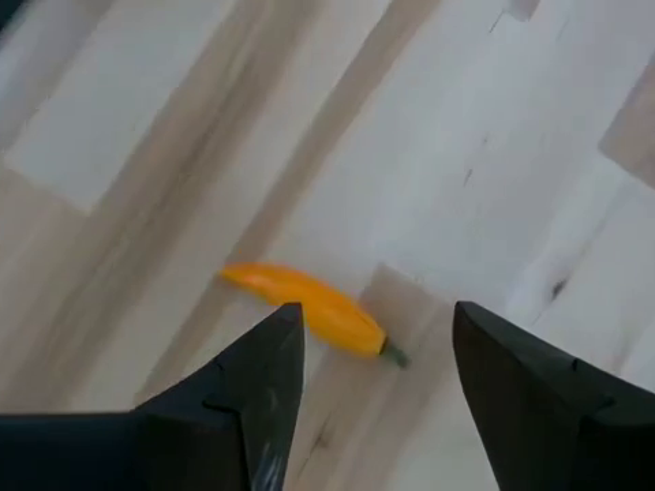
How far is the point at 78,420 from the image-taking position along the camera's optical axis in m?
0.036

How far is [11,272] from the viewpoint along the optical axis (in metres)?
0.137

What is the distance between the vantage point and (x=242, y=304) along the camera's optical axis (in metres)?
0.140

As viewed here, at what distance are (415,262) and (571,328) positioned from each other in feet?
0.188

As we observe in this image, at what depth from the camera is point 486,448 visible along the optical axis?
3.40 inches

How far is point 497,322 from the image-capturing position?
0.297ft

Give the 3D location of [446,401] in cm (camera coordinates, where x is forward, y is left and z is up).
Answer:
(14.2, -3.9, -5.1)

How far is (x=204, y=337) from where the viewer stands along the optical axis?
0.139 metres

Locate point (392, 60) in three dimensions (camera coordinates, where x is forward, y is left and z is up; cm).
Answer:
(14.7, -2.2, 6.1)

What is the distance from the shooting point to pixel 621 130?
0.150m

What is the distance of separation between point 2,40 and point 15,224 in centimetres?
5.8

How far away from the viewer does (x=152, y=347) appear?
0.138 metres

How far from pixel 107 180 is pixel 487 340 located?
0.121 metres

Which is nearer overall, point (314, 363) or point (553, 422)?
point (553, 422)

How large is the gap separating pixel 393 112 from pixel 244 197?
0.056 m

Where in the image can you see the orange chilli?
(306, 310)

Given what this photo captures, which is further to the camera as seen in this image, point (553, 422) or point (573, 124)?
point (573, 124)
